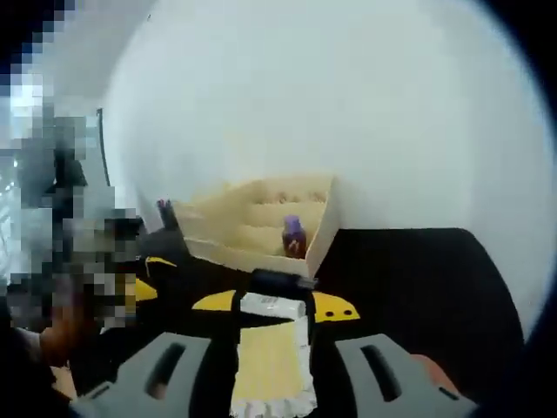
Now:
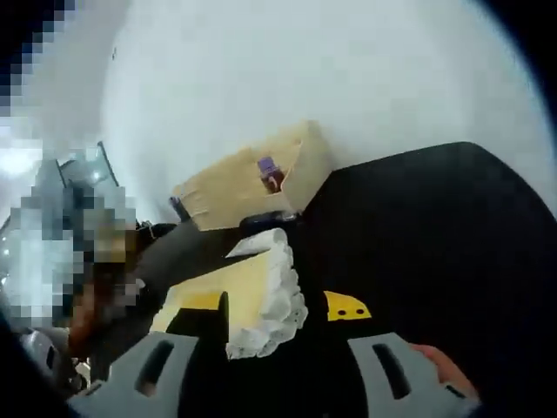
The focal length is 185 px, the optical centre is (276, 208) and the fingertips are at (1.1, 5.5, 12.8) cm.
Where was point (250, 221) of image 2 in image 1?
[262, 276]
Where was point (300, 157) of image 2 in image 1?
[322, 220]
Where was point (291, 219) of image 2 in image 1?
[309, 287]
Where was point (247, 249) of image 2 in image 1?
[261, 310]
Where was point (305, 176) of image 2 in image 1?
[323, 239]
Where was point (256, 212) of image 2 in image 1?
[270, 267]
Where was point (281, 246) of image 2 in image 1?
[305, 326]
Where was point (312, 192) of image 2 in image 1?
[323, 253]
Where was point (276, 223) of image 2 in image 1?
[294, 290]
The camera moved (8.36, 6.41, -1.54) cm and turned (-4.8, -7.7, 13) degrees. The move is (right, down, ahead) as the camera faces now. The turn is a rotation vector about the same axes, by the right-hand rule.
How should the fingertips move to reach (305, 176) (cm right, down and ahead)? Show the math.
Match in image 1: (323, 239)
Lens distortion: small
Corrected for the turn = (323, 239) rotated by (4.8, 7.7, -13) degrees = (354, 210)
Shift in x = 354 - 305 = 49 px
Pixels from centre = 354 - 276 = 78 px
Depth = (focal length * move right - pixels from centre * move ahead) / shift = (185 * 8.36 - 78 * (-1.54)) / 49 = (1546.6 - (-120.12)) / 49 = 1666.72 / 49 = 34.0 cm
Right of the camera ~ 5.5 cm
Down from the camera ~ -6.1 cm
From the fingertips = (right, down, depth) - fingertips = (5.5, -6.1, 34.0) - (1.1, 5.5, 12.8) = (4.4, -11.6, 21.2) cm
Between the fingers? no
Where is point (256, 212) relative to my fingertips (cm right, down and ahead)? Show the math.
Match in image 1: (270, 267)
Lens distortion: small
Corrected for the turn = (270, 267) rotated by (4.8, 7.7, -13) degrees = (306, 248)
Shift in x = 306 - 256 = 50 px
Pixels from centre = 306 - 276 = 30 px
Depth = (focal length * move right - pixels from centre * move ahead) / shift = (185 * 8.36 - 30 * (-1.54)) / 50 = (1546.6 - (-46.2)) / 50 = 1592.8 / 50 = 31.9 cm
Right of the camera = (x - centre x) * depth / focal length = (256 - 276) * 31.9 / 185 = -3.4 cm
Down from the camera = (y - centre y) * depth / focal length = (212 - 208) * 31.9 / 185 = 0.7 cm
From the fingertips = (right, down, depth) - fingertips = (-3.4, 0.7, 31.9) - (1.1, 5.5, 12.8) = (-4.5, -4.8, 19.1) cm
Between the fingers? no
